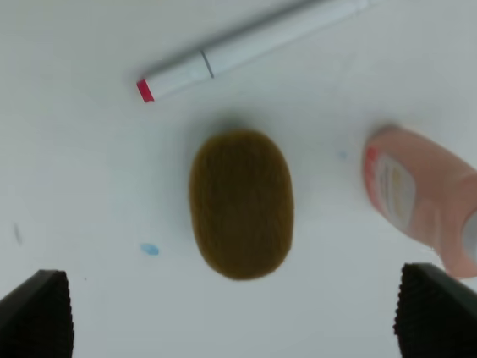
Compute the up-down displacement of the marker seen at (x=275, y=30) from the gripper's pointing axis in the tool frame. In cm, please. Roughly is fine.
up: 3 cm
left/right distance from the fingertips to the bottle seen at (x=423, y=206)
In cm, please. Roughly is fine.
right: 9 cm
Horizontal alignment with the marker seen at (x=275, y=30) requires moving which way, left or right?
right
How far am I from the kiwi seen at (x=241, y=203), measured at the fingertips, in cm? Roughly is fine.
12 cm
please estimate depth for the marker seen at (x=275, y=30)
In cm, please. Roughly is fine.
26 cm
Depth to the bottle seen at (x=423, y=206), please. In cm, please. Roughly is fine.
23 cm
